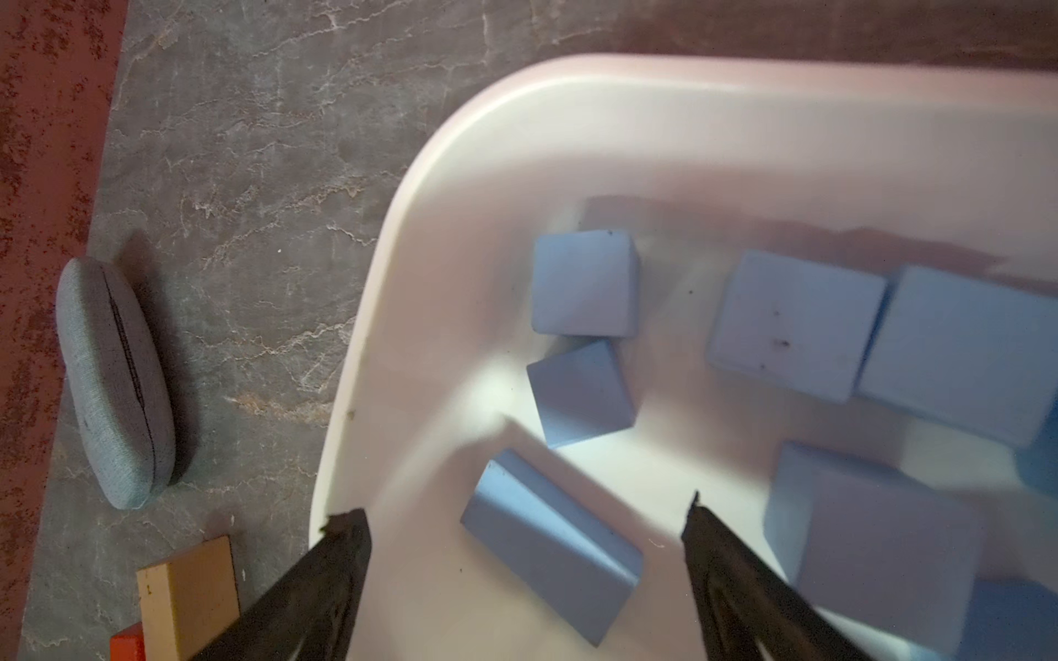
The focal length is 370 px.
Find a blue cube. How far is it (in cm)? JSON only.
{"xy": [586, 265], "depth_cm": 11.3}
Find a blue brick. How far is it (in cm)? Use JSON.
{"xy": [582, 397], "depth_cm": 12.6}
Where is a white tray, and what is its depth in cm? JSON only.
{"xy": [872, 168], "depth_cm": 7.5}
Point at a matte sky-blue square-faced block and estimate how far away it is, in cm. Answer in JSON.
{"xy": [571, 558], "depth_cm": 12.4}
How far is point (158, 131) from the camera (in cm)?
27.1
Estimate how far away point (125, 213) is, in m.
0.28
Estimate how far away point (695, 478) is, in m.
0.12
